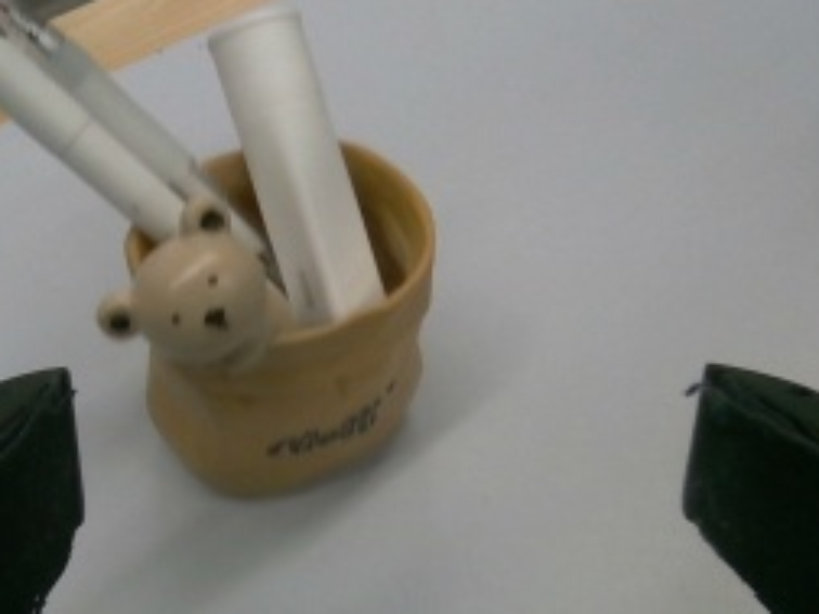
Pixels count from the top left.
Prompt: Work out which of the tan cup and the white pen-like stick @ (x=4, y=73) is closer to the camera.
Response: white pen-like stick

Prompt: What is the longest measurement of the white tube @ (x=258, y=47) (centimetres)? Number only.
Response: 7.3

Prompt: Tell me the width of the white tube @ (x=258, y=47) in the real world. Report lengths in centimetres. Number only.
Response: 2.1

